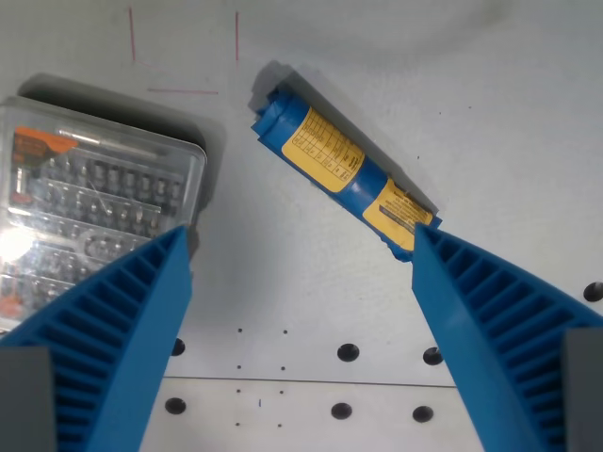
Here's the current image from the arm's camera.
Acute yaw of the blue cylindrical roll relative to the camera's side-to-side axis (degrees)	41
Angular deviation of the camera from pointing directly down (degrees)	23
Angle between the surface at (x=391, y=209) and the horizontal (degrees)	10
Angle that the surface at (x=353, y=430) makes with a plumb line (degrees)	90
